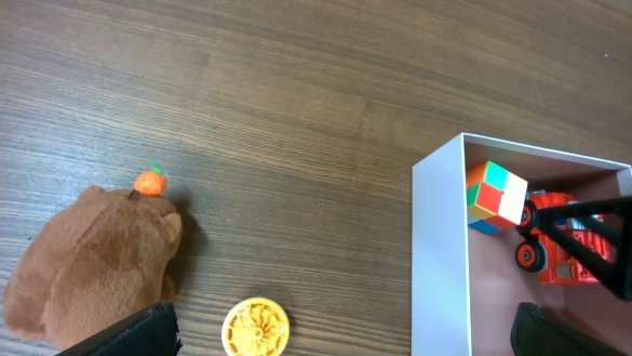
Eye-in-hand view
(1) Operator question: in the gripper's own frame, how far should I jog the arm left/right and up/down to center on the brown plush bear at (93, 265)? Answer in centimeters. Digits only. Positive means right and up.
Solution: (-15, -5)
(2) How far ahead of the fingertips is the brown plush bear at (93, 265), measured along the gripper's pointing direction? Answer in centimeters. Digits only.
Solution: 9
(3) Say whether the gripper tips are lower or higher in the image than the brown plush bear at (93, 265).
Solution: lower
